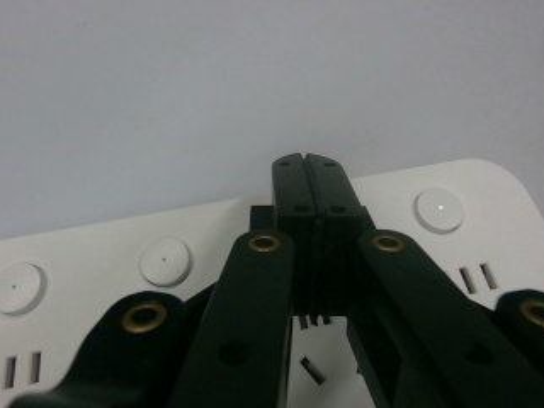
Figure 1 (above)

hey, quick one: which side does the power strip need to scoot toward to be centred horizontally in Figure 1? right
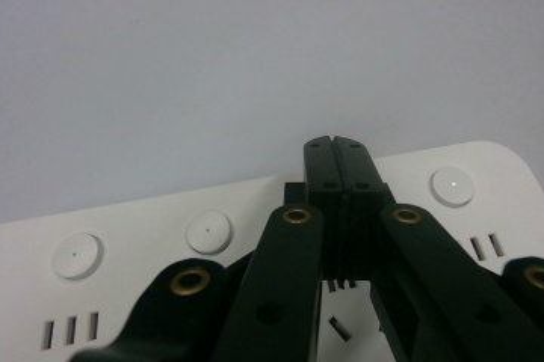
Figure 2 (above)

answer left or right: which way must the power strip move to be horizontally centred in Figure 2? right
